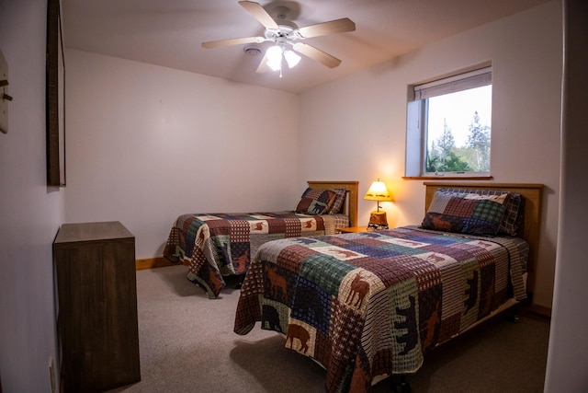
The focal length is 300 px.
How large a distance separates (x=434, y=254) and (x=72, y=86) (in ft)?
12.7

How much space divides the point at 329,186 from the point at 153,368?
10.3ft

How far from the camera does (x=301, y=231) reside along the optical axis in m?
3.39

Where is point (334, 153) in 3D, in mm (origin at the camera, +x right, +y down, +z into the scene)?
(575, -607, 4254)

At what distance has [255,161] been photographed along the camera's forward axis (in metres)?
4.56

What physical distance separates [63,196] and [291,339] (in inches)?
110

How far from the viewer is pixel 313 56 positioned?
273 centimetres

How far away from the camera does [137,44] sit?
3145 mm

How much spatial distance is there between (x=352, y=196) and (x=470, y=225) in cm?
170

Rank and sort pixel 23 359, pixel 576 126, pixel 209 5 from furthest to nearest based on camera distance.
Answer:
1. pixel 209 5
2. pixel 23 359
3. pixel 576 126

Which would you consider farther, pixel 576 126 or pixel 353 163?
pixel 353 163

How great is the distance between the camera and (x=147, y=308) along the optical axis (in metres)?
2.51

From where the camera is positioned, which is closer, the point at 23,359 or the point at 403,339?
the point at 23,359

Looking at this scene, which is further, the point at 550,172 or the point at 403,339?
the point at 550,172

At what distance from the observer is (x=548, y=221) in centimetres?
233

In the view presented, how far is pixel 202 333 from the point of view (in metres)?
2.11

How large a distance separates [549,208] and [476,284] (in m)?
1.15

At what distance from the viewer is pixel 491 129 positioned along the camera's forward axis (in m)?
2.71

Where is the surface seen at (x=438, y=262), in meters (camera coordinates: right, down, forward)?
(0.77, 0.35, 1.61)

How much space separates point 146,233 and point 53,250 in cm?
234

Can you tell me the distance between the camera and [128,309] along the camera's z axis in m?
1.56

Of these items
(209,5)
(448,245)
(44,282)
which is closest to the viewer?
(44,282)

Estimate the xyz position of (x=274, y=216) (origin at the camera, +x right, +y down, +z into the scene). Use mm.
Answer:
(-235, 241, 3605)
